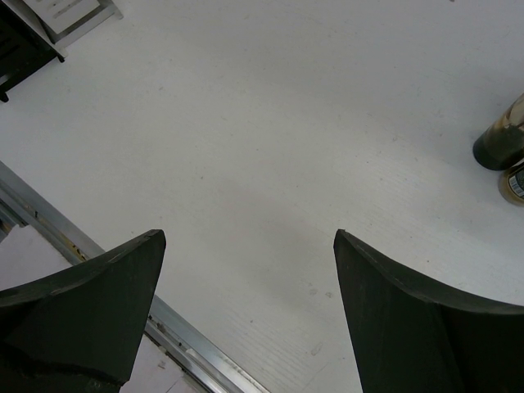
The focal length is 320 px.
**Question:** So is the slim dark bottle at (499, 147) left of the fingers, or right of them?
**Answer:** right

**Question:** How deep is the slim dark bottle at (499, 147) relative to the fingertips, in the gripper's pointing direction (m)?
**Answer:** 0.142

